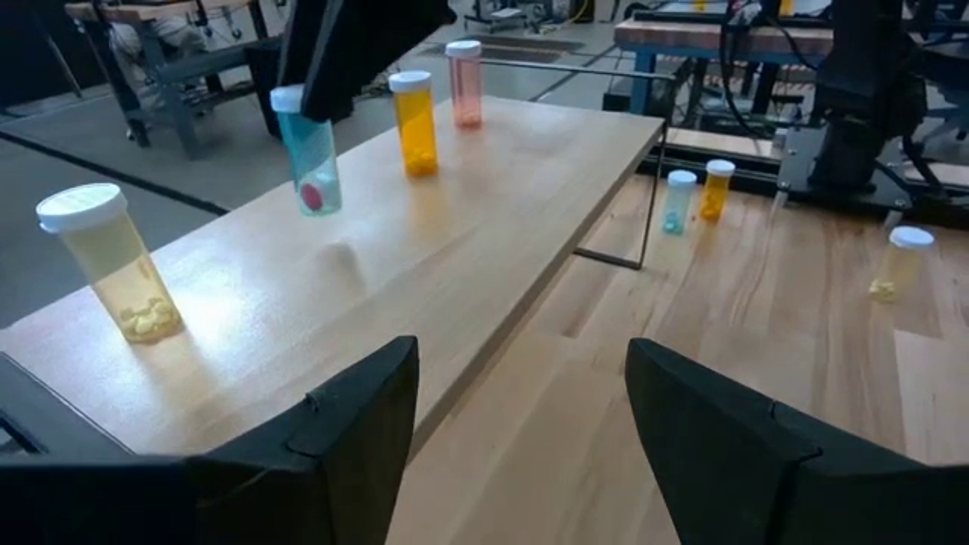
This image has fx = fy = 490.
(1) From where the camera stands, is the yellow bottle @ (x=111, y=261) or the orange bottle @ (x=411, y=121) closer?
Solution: It's the yellow bottle.
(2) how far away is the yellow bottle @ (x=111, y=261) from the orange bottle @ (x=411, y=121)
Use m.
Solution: Looks like 0.182m.
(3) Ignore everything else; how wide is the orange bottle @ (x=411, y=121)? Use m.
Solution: Something like 0.023m.
